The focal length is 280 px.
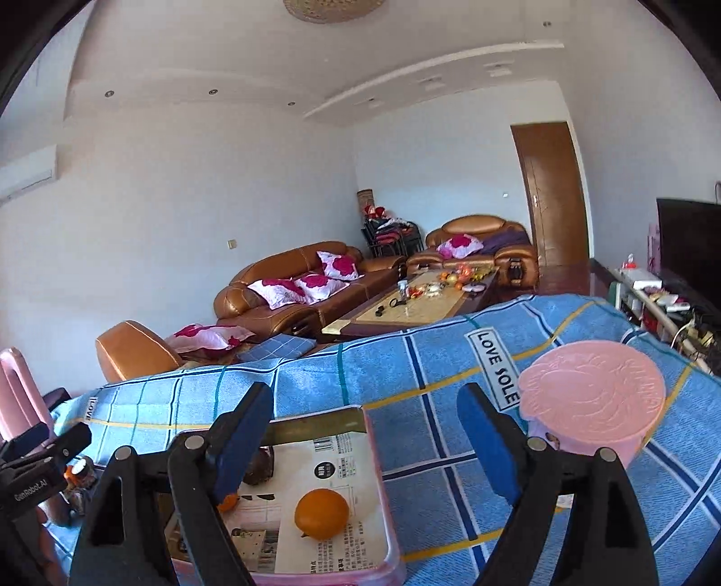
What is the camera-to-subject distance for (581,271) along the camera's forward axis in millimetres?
2831

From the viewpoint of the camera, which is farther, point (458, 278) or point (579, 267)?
point (579, 267)

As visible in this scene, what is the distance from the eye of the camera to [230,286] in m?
2.37

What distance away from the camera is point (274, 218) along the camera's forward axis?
2936 mm

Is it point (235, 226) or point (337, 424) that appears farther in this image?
point (235, 226)

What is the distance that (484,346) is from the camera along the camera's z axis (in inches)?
10.34

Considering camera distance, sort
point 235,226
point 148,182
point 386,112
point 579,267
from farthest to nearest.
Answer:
point 386,112 → point 579,267 → point 235,226 → point 148,182

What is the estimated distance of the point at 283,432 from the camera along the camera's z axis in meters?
0.23

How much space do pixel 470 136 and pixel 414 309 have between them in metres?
3.24

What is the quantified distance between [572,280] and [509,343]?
3362 millimetres

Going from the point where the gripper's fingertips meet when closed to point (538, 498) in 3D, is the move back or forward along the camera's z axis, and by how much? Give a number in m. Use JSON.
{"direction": "back", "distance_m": 0.082}

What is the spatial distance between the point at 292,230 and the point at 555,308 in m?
3.22

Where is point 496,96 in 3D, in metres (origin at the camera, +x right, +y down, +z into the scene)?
(1.912, -3.064, 2.739)

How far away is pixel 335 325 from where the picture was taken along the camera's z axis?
5.089ft

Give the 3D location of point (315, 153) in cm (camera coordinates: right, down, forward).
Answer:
(-68.2, -223.6, 346.1)

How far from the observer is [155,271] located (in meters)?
1.85

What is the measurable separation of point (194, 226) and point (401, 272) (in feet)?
7.78

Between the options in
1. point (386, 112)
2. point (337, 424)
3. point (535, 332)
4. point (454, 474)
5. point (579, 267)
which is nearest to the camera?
point (454, 474)

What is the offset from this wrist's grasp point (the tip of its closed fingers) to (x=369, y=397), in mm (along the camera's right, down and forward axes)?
(5, 49, 133)

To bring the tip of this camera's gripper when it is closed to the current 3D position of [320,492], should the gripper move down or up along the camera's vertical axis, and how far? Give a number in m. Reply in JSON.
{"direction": "down", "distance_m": 0.086}

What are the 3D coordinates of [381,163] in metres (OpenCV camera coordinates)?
(0.286, -2.338, 3.970)

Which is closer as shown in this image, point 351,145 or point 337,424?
point 337,424

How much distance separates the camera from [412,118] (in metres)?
3.47

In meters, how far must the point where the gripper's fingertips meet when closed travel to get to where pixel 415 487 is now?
0.12

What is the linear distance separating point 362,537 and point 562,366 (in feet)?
0.58

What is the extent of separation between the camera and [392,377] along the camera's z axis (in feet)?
0.88

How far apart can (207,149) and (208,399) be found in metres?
2.93
